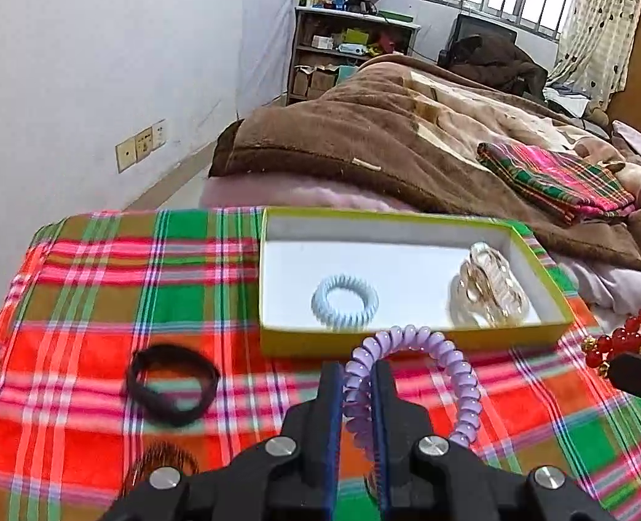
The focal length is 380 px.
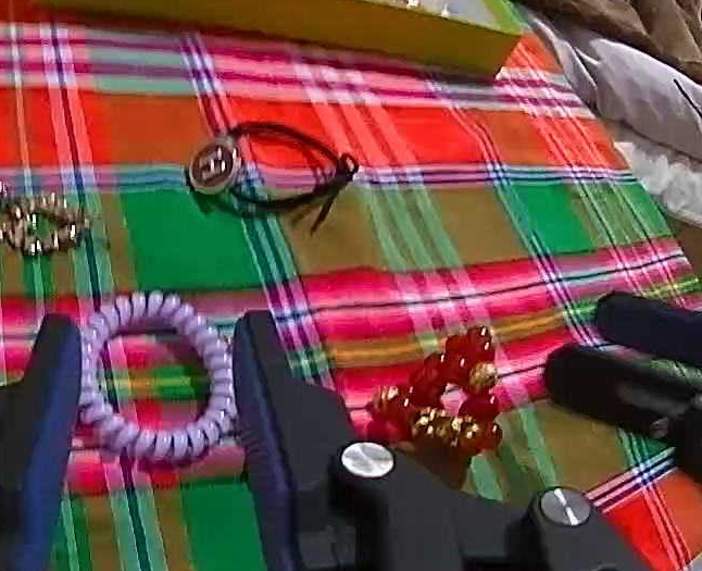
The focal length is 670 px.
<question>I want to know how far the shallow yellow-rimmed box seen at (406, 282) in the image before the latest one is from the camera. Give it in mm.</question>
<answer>346 mm</answer>
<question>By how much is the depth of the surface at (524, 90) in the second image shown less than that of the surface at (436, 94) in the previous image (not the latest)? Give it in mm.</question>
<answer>618 mm</answer>
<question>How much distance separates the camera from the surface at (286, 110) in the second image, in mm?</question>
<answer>288 mm</answer>
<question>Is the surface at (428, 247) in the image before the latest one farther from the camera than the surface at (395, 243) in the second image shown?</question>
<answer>Yep</answer>
